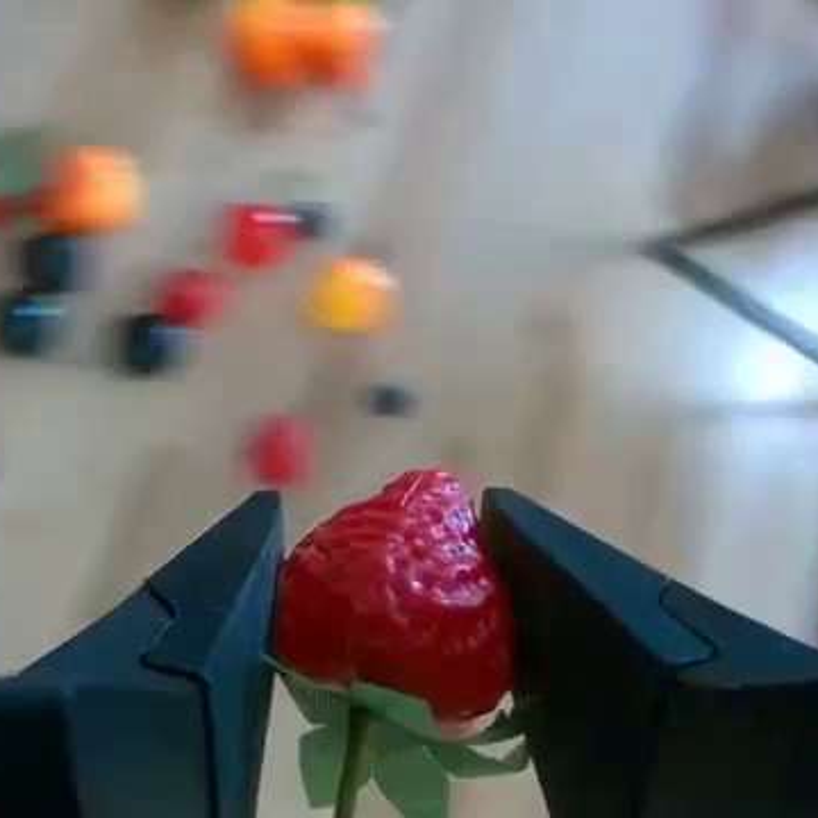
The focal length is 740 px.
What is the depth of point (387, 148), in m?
0.32
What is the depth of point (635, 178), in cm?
37.7
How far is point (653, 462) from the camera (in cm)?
36.9
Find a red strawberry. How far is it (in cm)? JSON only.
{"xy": [394, 621], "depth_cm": 8.4}
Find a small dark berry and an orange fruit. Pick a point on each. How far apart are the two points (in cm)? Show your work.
Small dark berry: pixel (153, 344), depth: about 26.3 cm
Orange fruit: pixel (92, 196), depth: about 25.3 cm
Offset in the image plane: about 5.3 cm
Depth offset = 26.3 - 25.3 = 1.0 cm
Distance = sqrt(offset in the image plane^2 + depth offset^2) = sqrt(5.3^2 + 1.0^2) = 5.4 cm
